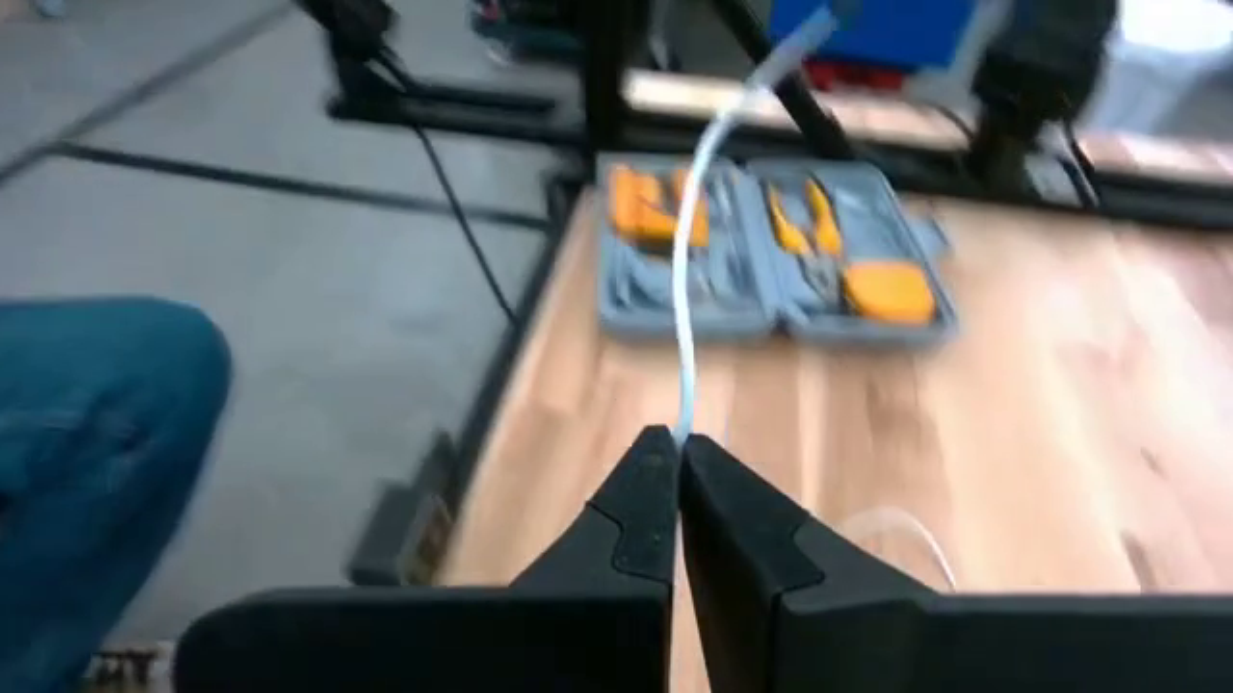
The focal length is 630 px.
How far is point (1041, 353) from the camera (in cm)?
44.0
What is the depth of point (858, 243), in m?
0.49
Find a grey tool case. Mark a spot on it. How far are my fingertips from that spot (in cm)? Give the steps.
Where the fingertips would meet: at (679, 456), depth ≈ 10.9 cm
Grey tool case: at (756, 291), depth ≈ 43.8 cm
Ahead = object depth - fingertip depth = 43.8 - 10.9 = 32.9 cm
Right of the fingertips ≈ 8.6 cm
Down from the fingertips ≈ -5.9 cm
Total distance = √(ahead² + right² + down²) = √(32.9² + 8.6² + (-5.9)²) = 34.5 cm
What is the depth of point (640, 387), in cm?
40.2
